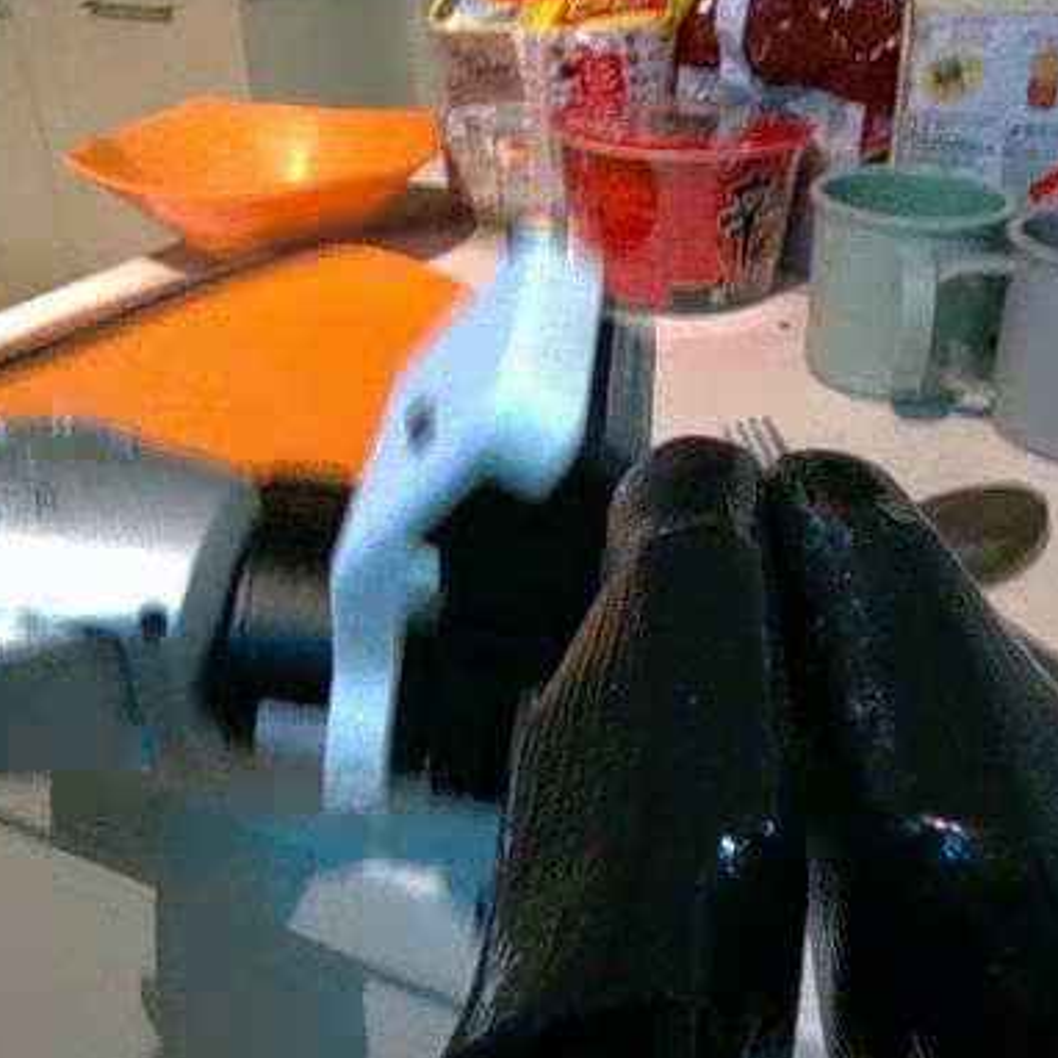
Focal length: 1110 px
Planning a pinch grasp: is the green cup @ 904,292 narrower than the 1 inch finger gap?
No.
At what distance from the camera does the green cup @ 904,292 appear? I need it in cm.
40.9 centimeters.
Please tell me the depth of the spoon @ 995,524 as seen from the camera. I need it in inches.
14.0 inches.
